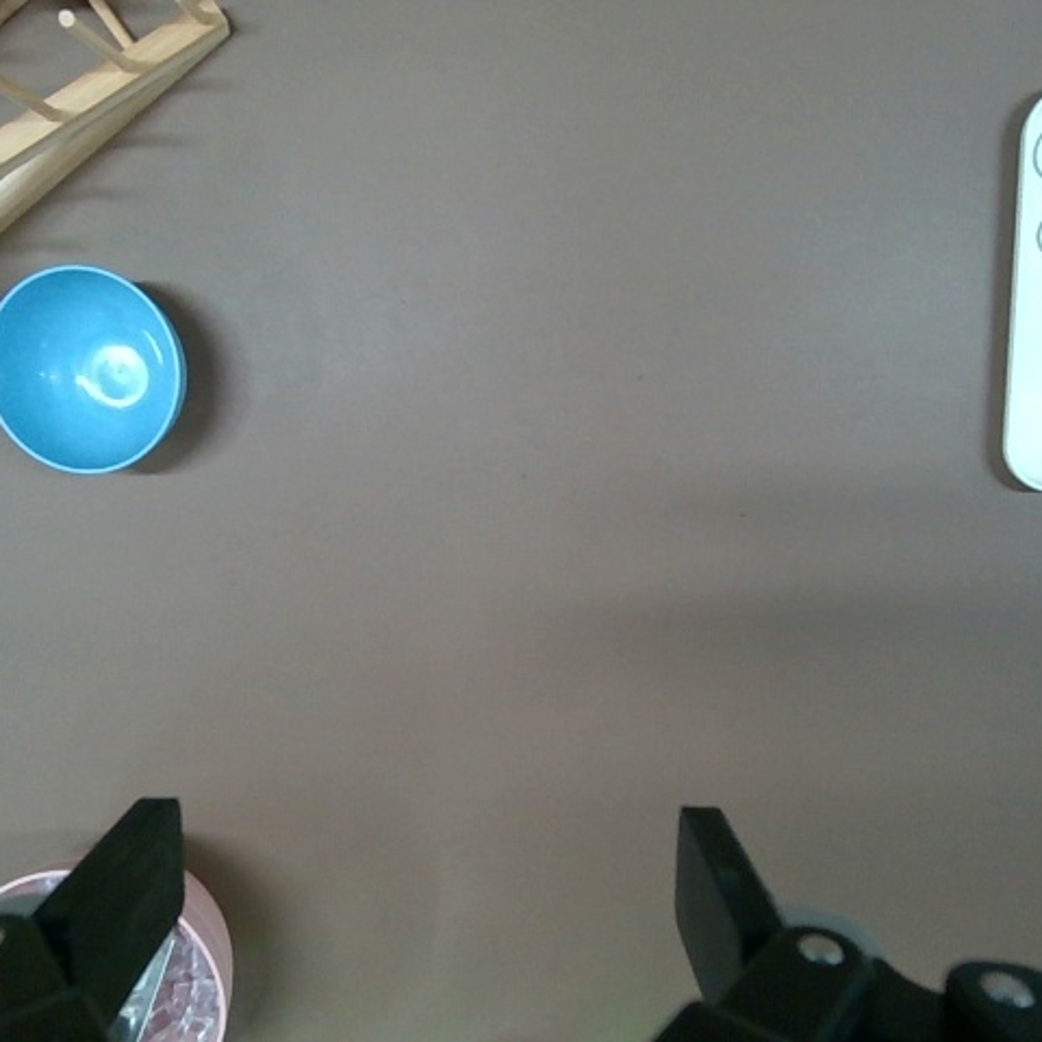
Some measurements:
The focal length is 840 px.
Rotate the picture 90 degrees anticlockwise: which edge, top or bottom, is the blue bowl located at (79, 357) now closer to?
=> bottom
In an upside-down mirrored copy of this picture, flipped only top to bottom, which half holds the blue bowl located at (79, 357): left or right?
=> left
